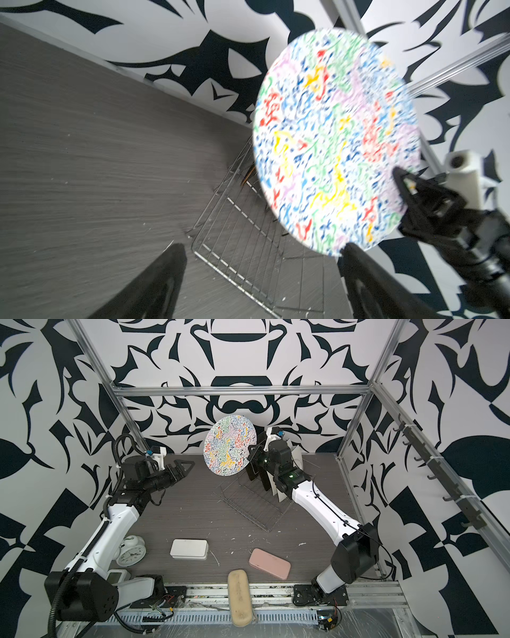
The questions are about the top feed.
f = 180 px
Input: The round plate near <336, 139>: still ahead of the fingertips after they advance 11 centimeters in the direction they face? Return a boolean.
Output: true
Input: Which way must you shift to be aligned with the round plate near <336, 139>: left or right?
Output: right
